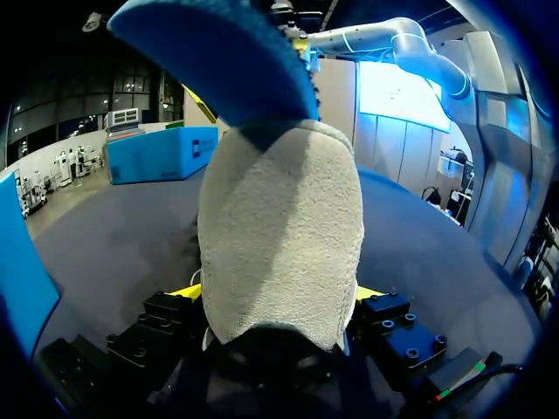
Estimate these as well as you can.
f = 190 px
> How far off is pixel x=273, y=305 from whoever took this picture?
Roughly 6.1cm
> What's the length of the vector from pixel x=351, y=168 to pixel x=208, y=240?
Roughly 6.0cm
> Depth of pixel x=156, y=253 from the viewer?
Roughly 17.3cm
